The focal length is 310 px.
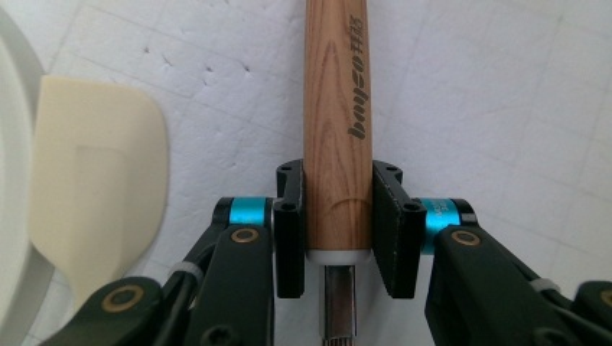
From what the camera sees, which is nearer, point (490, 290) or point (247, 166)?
point (490, 290)

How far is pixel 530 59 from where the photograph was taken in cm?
11.7

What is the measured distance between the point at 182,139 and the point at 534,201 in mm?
131

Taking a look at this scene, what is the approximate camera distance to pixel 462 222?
74 millimetres

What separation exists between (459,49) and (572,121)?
0.049 metres

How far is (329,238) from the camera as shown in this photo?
83mm

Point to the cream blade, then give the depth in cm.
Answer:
(97, 188), 10.5 cm

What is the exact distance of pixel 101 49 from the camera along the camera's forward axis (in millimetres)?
119

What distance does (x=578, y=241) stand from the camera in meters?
0.112

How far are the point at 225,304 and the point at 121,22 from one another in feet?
0.393

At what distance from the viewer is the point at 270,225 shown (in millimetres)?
75

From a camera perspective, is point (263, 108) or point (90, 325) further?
point (263, 108)

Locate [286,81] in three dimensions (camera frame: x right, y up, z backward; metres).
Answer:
(-0.007, 0.034, -0.117)

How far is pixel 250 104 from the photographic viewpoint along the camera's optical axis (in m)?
0.117

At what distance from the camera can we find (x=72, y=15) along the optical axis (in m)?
0.120

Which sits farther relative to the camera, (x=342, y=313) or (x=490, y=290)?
(x=342, y=313)

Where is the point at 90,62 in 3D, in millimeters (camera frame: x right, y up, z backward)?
(-82, 42, -118)

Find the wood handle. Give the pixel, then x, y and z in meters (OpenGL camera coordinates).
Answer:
(337,123), at (0.008, 0.013, -0.084)

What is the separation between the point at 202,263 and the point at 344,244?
0.036m
